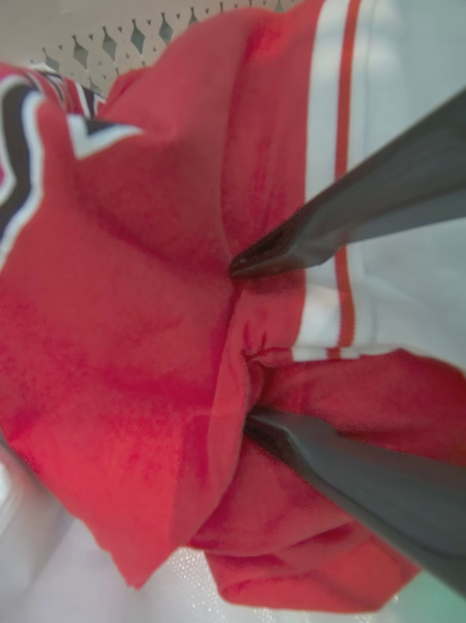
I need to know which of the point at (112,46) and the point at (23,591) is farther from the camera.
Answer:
The point at (112,46), it's more distant.
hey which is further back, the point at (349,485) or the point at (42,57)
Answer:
The farther one is the point at (42,57).
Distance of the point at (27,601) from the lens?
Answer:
The point at (27,601) sits about 6.5 centimeters away.
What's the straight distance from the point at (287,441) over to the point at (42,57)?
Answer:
Approximately 16.6 centimeters.
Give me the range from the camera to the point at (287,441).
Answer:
7.8 centimeters, roughly.
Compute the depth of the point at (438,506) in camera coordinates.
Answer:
5.2 centimeters.
